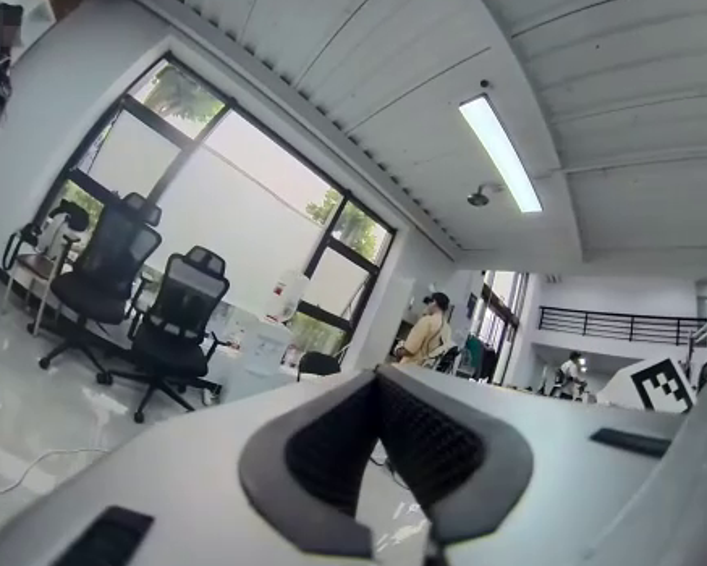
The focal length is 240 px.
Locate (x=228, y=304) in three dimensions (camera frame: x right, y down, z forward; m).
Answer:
(-1.211, 0.234, 2.259)

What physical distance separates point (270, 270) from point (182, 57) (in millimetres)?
2372

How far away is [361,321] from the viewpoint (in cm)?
302.8

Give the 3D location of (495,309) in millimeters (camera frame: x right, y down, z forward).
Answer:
(2714, 574, 4284)

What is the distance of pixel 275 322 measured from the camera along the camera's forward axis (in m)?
1.925

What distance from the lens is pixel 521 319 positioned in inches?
172.09

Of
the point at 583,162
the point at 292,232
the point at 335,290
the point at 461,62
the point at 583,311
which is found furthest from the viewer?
the point at 583,311

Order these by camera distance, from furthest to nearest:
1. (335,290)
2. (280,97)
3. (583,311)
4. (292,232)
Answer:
(583,311), (335,290), (292,232), (280,97)

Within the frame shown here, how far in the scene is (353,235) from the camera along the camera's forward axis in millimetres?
2981

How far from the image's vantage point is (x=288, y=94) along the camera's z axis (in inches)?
73.83

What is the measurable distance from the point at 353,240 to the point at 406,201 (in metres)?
0.839

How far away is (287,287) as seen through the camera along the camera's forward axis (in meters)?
1.982

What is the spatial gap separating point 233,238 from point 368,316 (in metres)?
1.747

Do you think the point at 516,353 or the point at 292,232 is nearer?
the point at 292,232

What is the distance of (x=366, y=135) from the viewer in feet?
7.189

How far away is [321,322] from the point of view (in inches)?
113.09

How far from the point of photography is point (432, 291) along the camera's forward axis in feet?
9.406

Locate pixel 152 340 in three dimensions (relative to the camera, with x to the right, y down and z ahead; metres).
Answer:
(-1.229, 0.388, 1.279)

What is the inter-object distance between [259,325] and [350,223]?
5.539ft

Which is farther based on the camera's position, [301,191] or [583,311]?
[583,311]

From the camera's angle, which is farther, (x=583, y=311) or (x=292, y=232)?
(x=583, y=311)

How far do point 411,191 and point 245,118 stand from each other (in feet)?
6.795

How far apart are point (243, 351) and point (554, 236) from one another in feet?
11.223
